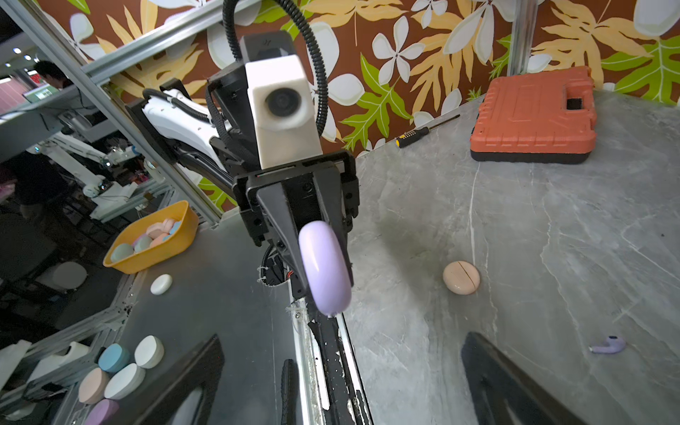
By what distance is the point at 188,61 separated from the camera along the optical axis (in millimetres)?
518

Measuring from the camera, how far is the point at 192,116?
36.5 centimetres

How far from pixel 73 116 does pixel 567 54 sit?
1.326m

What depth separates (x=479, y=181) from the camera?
0.491 m

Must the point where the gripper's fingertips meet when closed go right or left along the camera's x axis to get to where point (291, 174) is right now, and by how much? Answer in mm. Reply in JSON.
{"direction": "left", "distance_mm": 36}

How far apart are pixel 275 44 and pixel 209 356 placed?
0.477 ft

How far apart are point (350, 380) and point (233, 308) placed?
28.2 cm

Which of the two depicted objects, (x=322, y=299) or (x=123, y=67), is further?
(x=123, y=67)

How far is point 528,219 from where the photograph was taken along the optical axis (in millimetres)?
400

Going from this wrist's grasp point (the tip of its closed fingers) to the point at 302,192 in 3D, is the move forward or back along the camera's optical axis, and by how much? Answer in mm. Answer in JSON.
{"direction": "forward", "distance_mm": 95}

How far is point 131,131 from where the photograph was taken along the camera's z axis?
534 mm

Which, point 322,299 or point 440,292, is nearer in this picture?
point 322,299

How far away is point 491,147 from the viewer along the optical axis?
48.4 centimetres

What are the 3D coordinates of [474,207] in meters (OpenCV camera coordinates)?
(0.259, -0.009, 0.454)

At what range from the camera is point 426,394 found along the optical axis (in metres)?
0.299

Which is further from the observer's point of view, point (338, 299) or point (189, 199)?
point (189, 199)

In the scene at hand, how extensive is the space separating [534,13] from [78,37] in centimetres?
105.8

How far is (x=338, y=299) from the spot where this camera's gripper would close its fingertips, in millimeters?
29

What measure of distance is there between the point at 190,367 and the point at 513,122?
61.5 cm

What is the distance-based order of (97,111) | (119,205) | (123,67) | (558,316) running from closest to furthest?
(558,316)
(123,67)
(97,111)
(119,205)

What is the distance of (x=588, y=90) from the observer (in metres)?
0.488

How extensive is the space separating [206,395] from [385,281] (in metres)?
0.364

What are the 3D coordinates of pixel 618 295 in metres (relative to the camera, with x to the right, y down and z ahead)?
(0.349, 0.098, 0.296)

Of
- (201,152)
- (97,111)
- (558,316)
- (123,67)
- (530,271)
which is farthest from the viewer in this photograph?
(97,111)

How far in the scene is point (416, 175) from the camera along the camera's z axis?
1.860ft

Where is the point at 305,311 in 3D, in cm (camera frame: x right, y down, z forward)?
(-6.0, 16.7, 42.9)

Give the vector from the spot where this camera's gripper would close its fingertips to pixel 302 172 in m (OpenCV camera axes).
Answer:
(-0.028, -0.079, 0.088)
